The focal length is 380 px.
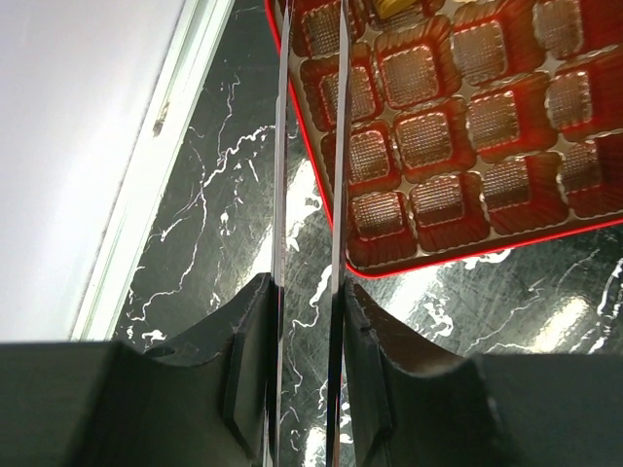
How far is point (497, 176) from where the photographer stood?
0.25m

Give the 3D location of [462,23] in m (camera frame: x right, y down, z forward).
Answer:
(0.082, -0.116, 0.204)

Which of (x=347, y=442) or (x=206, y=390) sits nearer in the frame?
(x=206, y=390)

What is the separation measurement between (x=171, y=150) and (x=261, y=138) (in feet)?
0.24

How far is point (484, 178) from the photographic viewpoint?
0.25 m

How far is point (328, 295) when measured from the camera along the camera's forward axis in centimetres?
30.1

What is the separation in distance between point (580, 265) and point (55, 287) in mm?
407

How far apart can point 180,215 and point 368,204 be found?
15.0 centimetres

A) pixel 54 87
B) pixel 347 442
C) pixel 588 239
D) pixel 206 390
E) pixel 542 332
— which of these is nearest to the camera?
pixel 206 390

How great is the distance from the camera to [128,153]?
29.7 centimetres

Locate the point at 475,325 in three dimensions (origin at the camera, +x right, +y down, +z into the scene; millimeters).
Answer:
(124, 67, 287)

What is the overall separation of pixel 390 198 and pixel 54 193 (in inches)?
9.44

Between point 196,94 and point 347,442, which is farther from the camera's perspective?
point 347,442

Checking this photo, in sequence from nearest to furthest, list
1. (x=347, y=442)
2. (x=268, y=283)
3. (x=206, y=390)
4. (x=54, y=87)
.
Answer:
(x=206, y=390) < (x=268, y=283) < (x=54, y=87) < (x=347, y=442)

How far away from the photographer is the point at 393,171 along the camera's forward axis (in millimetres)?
257

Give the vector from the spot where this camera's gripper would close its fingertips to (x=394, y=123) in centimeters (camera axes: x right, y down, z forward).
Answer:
(5.5, -9.3, 9.5)

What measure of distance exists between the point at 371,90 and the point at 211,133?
0.402ft

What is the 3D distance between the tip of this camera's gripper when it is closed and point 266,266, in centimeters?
15.8

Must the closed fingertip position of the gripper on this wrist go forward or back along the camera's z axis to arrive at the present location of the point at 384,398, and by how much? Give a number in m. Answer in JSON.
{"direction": "back", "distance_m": 0.076}

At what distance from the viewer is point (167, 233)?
311 millimetres

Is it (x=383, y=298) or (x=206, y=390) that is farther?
(x=383, y=298)

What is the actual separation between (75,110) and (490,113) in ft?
0.88

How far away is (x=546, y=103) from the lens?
0.688 feet

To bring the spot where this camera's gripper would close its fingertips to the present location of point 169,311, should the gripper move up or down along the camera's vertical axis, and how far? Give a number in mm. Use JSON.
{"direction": "down", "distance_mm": 46}

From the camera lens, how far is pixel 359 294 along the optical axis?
12.3 cm

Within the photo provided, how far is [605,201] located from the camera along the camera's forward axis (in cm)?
21.9

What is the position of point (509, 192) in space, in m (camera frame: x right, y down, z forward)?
(0.131, -0.030, 0.250)
